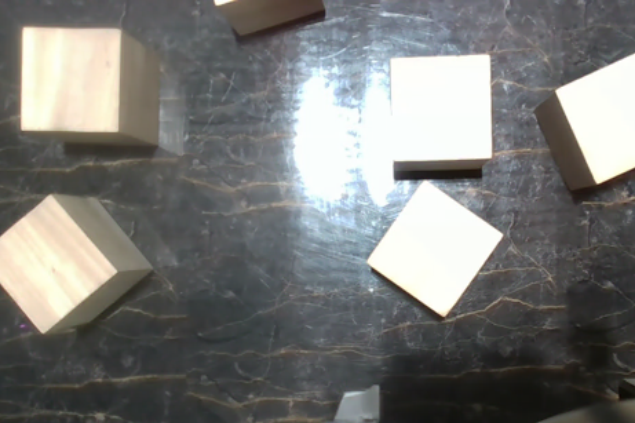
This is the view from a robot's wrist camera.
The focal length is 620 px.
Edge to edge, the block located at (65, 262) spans 0.075 meters.
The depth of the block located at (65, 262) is 0.368 meters.
